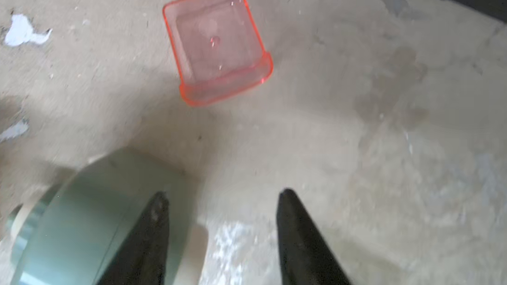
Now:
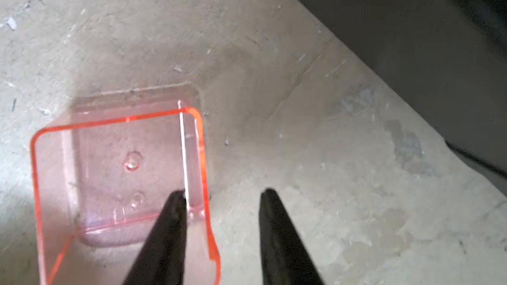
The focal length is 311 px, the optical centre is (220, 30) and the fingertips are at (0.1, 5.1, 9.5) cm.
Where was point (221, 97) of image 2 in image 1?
out of view
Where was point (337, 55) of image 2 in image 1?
out of view
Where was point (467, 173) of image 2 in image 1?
[454, 10]
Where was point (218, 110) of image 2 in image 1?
[256, 3]
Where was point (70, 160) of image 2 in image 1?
[181, 47]
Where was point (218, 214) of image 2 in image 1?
[274, 67]
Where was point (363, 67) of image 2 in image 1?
out of view
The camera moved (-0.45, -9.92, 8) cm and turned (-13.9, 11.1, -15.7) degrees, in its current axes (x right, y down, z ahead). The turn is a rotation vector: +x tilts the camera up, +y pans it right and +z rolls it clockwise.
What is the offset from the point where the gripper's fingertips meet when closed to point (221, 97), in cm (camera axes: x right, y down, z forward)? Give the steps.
In image 1: out of view, so can't triangulate
Depth ≈ 13.2 cm
Right of the camera ≈ 0.0 cm
Down from the camera ≈ 2.6 cm
From the fingertips = (right, down, depth) - fingertips = (0.0, 2.6, 13.2) - (0.1, 5.1, 9.5) = (-0.1, -2.5, 3.7) cm
Is that point where the fingertips would close? no
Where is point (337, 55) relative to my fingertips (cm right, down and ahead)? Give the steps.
In image 1: out of view, so can't triangulate
Depth ≈ 14.2 cm
Right of the camera = (x - centre x) · depth / focal length = (337 - 220) · 14.2 / 311 = 5.3 cm
Down from the camera = (y - centre y) · depth / focal length = (55 - 30) · 14.2 / 311 = 1.1 cm
From the fingertips = (right, down, depth) - fingertips = (5.3, 1.1, 14.2) - (0.1, 5.1, 9.5) = (5.2, -4.0, 4.7) cm
Is that point where the fingertips would close? no
